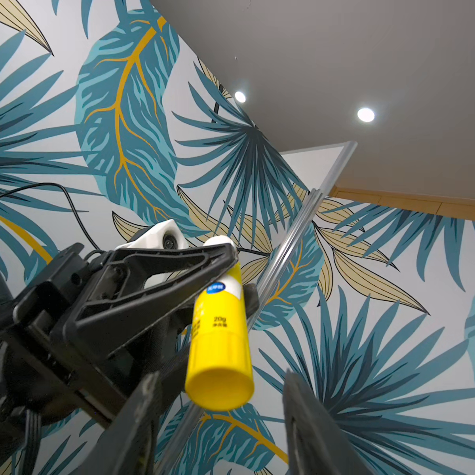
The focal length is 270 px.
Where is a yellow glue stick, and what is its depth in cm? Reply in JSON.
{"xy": [220, 371], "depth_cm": 9.3}
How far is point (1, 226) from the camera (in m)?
0.49
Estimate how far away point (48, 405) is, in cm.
14.2
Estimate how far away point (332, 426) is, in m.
0.07
